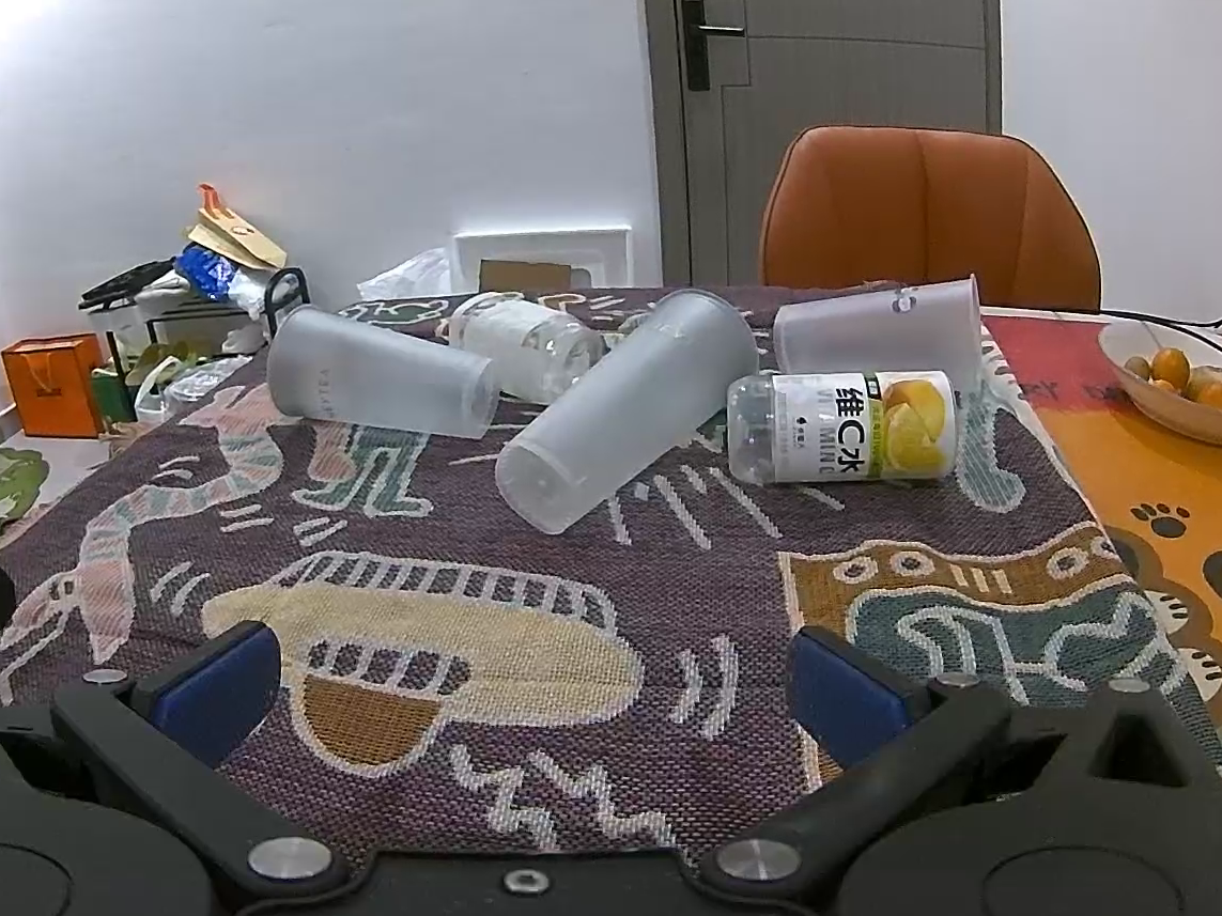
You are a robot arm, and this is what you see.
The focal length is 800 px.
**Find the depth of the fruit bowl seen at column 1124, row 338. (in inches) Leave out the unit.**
21.0

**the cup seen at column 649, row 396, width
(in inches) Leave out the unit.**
2.5

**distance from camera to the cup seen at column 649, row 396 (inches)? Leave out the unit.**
17.6

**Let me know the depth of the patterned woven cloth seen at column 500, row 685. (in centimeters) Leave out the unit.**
32.8

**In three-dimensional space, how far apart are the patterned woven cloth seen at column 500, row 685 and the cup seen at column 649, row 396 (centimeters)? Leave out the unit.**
19.3

